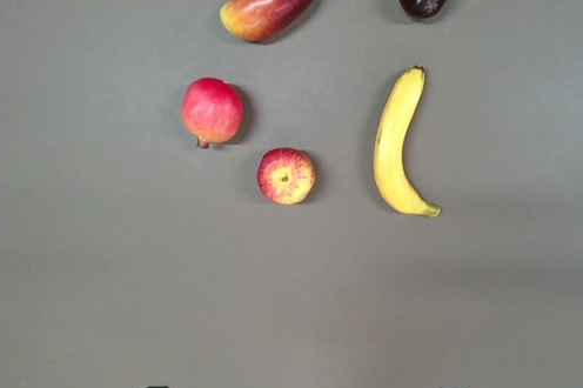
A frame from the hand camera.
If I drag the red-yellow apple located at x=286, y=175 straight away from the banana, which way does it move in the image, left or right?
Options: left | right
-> left
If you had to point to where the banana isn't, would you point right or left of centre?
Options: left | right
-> left
